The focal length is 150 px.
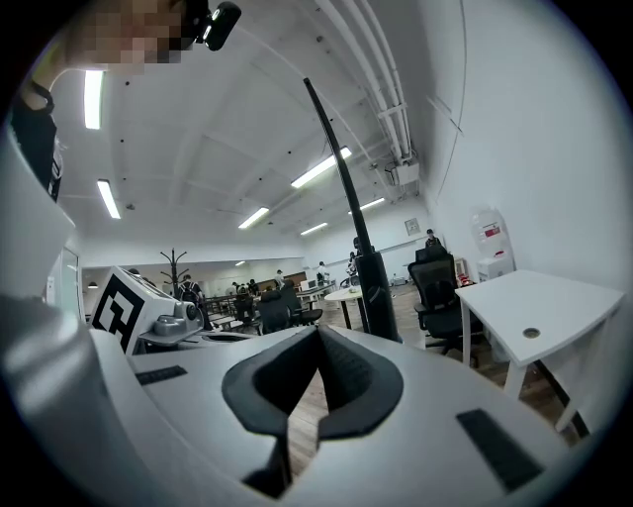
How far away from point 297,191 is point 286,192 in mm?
386

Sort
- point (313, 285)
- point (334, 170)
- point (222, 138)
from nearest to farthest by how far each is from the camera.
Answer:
point (222, 138)
point (334, 170)
point (313, 285)

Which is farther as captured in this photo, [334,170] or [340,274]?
[340,274]

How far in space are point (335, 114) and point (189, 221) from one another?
488.4 cm

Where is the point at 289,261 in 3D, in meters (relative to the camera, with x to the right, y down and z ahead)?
(-1.033, 0.398, 5.330)

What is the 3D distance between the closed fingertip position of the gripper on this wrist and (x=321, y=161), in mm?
2562

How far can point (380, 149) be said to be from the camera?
2779 mm

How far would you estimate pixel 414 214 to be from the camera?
14.803ft

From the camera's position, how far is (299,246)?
18.050 ft

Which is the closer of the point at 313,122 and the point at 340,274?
the point at 313,122

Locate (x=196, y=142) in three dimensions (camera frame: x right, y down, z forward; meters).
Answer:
(-2.118, -1.897, 1.824)

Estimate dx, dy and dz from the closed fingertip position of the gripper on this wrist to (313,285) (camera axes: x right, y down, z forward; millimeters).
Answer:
(-130, 931, 4048)

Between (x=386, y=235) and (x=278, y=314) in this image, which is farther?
(x=386, y=235)

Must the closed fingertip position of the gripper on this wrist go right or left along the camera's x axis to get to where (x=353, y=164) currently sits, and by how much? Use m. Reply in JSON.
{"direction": "right", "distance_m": 0.835}

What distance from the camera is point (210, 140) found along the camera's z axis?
6.261 ft

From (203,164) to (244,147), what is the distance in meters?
0.991

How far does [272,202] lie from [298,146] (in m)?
2.173

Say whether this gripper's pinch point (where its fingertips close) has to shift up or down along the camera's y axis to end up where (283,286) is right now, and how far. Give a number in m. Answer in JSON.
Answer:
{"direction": "down", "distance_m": 0.626}

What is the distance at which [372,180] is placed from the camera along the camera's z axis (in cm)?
389.1

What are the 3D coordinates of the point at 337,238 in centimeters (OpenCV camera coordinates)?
(68.1, -43.7, 506.6)

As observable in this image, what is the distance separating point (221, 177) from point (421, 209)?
235.43 inches

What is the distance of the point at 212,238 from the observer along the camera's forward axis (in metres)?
4.312

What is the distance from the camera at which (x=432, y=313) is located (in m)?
1.229

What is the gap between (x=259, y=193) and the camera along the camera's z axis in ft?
12.712

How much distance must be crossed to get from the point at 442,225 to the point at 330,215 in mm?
3452

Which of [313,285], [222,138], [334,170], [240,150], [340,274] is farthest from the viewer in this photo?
[340,274]

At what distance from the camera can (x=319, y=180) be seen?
11.910 ft
